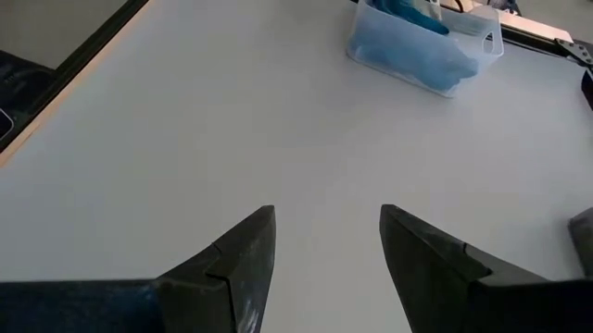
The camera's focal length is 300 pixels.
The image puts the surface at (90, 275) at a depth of 0.23 metres.
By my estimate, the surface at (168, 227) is 0.26 metres from the camera.
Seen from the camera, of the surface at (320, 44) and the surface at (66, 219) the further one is the surface at (320, 44).
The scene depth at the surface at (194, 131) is 0.32 metres.
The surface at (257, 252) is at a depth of 0.08 metres.
